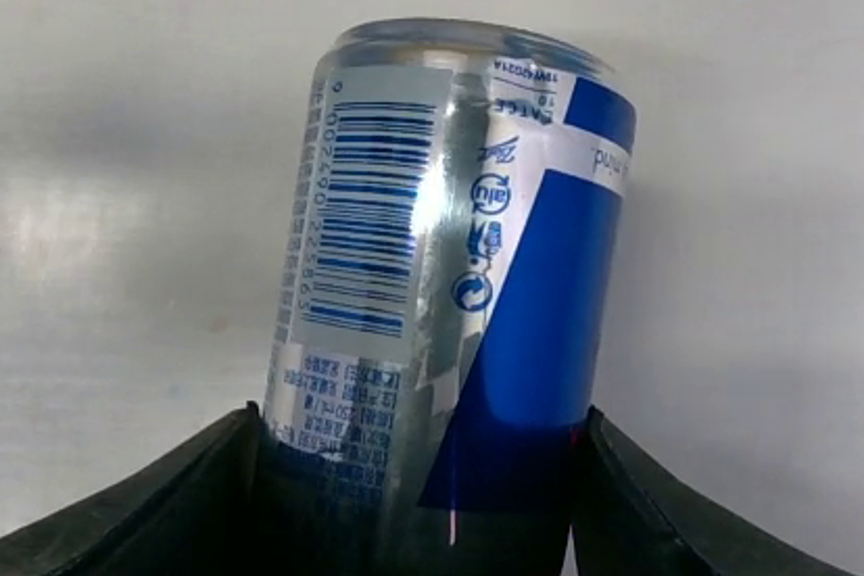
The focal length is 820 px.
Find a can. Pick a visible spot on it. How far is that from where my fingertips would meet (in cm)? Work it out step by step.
Where the fingertips would meet: pixel (412, 431), depth: about 14.9 cm
Can: pixel (460, 182), depth: about 11.0 cm
Ahead = object depth - fingertip depth = 11.0 - 14.9 = -3.9 cm
Right of the fingertips: about 0.8 cm
Down from the fingertips: about -3.8 cm
Total distance = sqrt(ahead^2 + right^2 + down^2) = sqrt((-3.9)^2 + 0.8^2 + (-3.8)^2) = 5.5 cm
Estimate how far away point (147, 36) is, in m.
0.18
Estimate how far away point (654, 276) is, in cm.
18.0
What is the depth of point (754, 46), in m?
0.18
